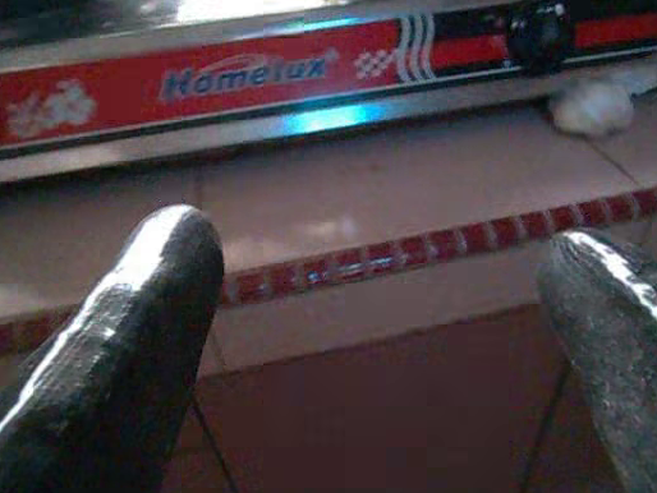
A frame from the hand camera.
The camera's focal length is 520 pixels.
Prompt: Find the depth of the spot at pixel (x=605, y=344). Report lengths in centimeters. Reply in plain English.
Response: Approximately 8 cm.

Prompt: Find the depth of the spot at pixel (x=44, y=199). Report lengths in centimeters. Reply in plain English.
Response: Approximately 37 cm.

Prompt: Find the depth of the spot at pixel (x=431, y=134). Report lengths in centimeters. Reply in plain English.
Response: Approximately 38 cm.

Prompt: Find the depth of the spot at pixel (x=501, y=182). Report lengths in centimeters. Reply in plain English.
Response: Approximately 33 cm.

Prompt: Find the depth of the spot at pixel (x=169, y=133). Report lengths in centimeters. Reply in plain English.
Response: Approximately 34 cm.

